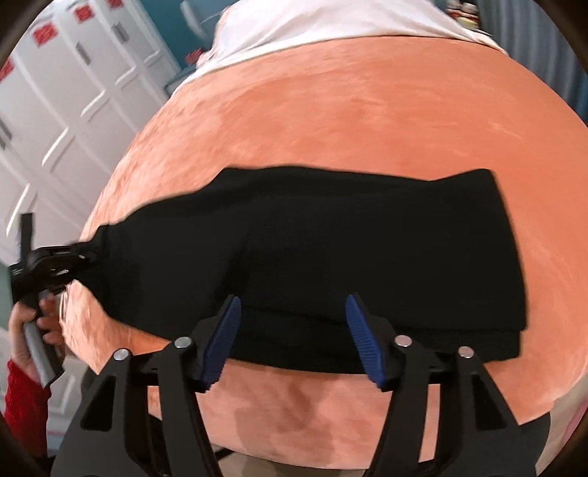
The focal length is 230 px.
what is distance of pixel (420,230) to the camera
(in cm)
19.0

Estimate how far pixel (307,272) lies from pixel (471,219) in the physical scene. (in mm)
176

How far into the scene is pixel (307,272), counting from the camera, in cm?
20.3

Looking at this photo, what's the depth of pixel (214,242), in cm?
25.1

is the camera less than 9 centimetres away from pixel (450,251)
no

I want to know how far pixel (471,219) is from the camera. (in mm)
175

